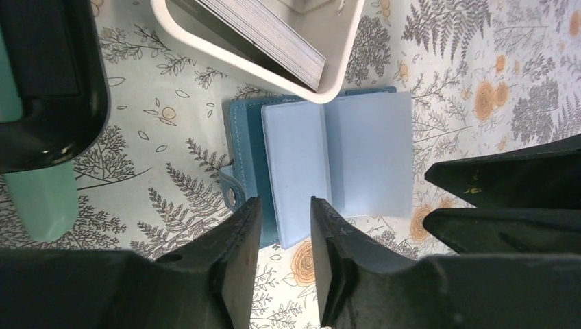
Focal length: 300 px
Image-space vertical direction of the white tray @ <327, 29> relative to the card holder @ <238, 191>: up or down? up
hand right of the card holder @ <238, 191>? Return a boolean. true
State whether the fingertips appear to the right or left of the white tray @ <327, 29> in the image. left
Does a forward translation of 0.05 m carry the gripper's fingertips past the point level with the white tray @ <327, 29>? Return a boolean. false
